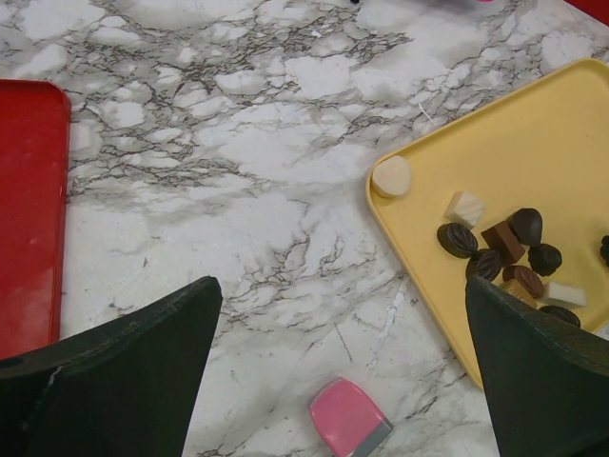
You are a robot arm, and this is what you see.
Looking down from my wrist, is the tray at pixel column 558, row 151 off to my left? No
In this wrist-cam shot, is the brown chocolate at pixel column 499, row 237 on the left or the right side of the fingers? Right
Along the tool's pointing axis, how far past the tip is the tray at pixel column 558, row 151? Around 232 millimeters
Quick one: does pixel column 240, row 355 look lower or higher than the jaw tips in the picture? Lower
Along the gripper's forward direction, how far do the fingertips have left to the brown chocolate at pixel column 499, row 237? Around 135 millimeters
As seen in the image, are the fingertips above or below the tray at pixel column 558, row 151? Below
